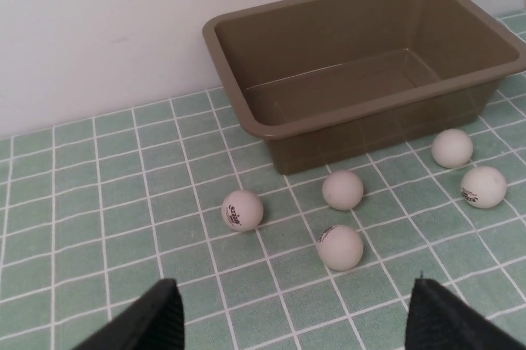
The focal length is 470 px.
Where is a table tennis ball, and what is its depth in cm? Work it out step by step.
Position in the image: (339, 243)
Edge pixels: (319, 237), (360, 258)
Span in the image = √((360 - 319)² + (258 - 237)²) = 46 px
Physical span ≈ 3.9 cm
Depth = focal length × physical span / span in the image = 470 × 3.9 / 46 = 39.8 cm
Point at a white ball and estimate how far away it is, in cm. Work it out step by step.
Position in the image: (483, 181)
Edge pixels: (483, 166), (483, 208)
Span in the image = 208 - 166 = 42 px
Physical span ≈ 4.0 cm
Depth = focal length × physical span / span in the image = 470 × 4.0 / 42 = 44.8 cm
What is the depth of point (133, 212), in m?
0.483
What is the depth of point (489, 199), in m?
0.437
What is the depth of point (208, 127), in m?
0.568
